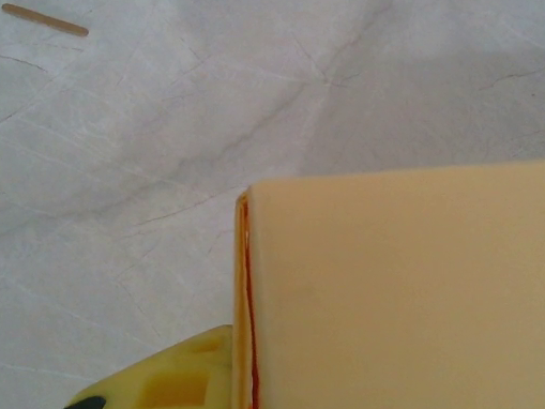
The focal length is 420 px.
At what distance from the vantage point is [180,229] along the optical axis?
0.160 m

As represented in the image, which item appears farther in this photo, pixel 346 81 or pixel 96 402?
pixel 346 81

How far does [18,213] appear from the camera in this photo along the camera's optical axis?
0.156 m

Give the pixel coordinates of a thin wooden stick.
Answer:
(44,20)

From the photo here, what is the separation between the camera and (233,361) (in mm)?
74

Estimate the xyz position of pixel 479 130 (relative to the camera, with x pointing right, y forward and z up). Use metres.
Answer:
(0.087, 0.179, 0.031)

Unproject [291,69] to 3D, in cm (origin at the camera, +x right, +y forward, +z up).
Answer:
(0.8, 17.8, 5.8)

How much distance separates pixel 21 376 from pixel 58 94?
0.108m

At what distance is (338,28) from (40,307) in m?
0.166

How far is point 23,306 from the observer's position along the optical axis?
0.489ft

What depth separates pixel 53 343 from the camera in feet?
0.483

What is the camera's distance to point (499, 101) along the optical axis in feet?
0.598

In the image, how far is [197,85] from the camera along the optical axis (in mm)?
174

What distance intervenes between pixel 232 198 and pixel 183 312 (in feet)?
0.152

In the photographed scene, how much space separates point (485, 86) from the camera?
7.22 inches

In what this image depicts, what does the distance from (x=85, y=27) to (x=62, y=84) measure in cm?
2.8

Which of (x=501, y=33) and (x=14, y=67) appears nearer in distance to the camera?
(x=14, y=67)

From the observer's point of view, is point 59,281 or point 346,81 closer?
point 59,281
